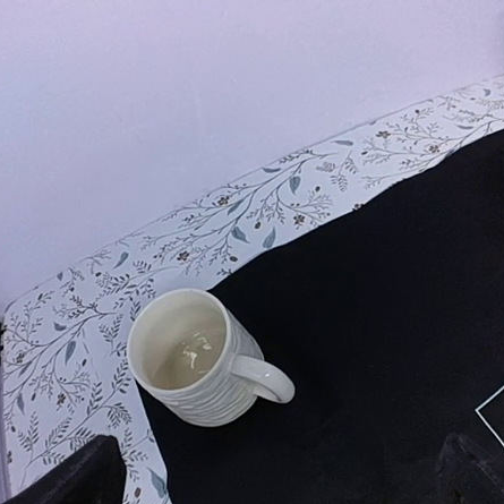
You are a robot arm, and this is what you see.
forward reach from fingertips to the floral cloth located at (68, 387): 0.22 m
sideways offset of the floral cloth from fingertips: 0.24 m to the left
the cream mug along-axis offset from fingertips: 0.21 m
